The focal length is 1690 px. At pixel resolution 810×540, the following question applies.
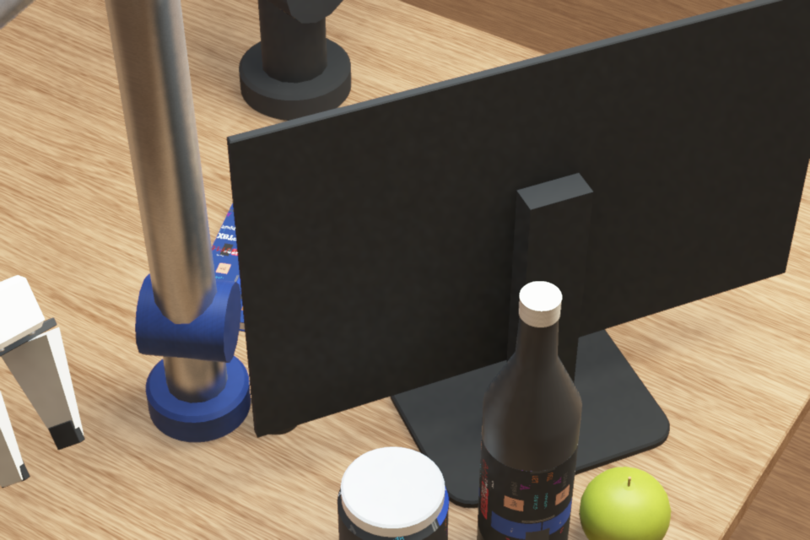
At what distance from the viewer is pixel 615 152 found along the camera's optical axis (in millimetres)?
1352

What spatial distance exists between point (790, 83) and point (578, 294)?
245 millimetres

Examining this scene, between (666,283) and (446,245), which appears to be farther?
(666,283)

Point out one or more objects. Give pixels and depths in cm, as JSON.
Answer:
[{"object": "jar", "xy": [392, 498], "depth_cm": 132.3}]

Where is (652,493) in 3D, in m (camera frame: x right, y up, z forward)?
(0.203, -0.183, 1.385)

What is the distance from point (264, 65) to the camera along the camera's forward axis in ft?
6.056

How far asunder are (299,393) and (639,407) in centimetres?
33.0

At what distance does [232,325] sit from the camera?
146.0cm

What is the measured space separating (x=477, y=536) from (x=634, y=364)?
0.271 metres

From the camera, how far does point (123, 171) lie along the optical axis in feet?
5.851

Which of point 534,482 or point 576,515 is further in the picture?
point 576,515

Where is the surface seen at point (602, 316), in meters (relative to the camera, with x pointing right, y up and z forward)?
(0.173, -0.041, 1.483)

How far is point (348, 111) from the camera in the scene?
121.3cm

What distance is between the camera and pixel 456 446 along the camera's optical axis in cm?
149.4

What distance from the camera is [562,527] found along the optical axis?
1.363 metres

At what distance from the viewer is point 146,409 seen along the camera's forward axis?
1540 mm

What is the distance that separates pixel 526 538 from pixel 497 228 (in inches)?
9.84
